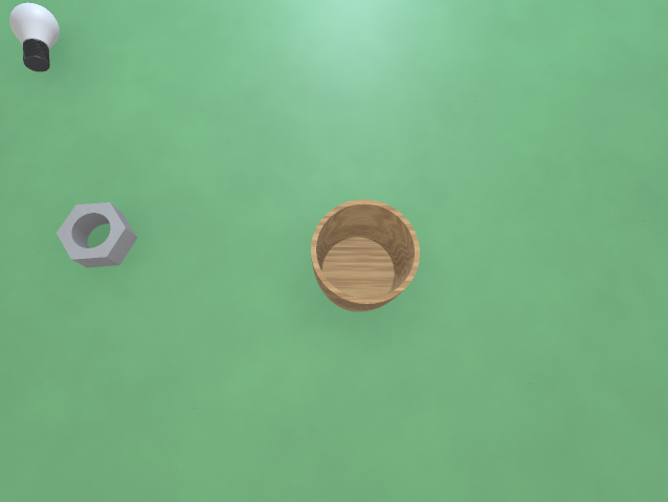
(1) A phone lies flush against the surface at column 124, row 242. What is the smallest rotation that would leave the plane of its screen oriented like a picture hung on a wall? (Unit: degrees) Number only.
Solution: 1
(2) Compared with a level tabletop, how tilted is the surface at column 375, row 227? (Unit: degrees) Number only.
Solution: 85
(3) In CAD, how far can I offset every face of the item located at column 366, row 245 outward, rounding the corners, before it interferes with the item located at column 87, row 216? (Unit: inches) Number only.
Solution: 5.0
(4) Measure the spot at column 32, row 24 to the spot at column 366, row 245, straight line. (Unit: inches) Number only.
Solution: 11.8
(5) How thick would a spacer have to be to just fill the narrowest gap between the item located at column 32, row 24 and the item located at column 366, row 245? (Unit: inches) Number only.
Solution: 9.9
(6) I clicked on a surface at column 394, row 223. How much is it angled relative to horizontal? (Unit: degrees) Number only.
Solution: 88
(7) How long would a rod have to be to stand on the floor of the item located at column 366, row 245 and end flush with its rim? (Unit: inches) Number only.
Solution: 2.0
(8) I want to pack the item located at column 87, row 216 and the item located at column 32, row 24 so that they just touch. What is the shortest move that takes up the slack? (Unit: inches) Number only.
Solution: 4.9
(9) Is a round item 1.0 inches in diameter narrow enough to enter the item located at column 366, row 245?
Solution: yep
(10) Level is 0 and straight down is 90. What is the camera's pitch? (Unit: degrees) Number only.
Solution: 73
